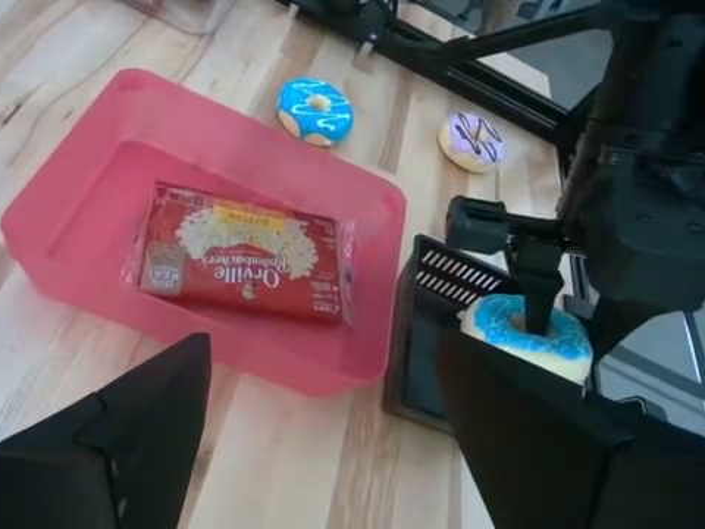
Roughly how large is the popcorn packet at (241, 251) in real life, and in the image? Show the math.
Physical size ≈ 16.4 cm
Edges: (140, 236), (339, 267)
Apparent size = √((339 − 140)² + (267 − 236)²) = 201 px
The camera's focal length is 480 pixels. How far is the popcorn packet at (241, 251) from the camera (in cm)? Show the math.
Depth = focal length × physical size / apparent size = 480 × 16.4 / 201 = 39.2 cm
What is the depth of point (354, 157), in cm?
51.2
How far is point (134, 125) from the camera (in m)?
0.409
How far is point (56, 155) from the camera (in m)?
0.308
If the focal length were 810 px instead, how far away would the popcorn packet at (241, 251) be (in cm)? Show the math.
Depth = focal length × physical size / apparent size = 810 × 16.4 / 201 = 66.1 cm
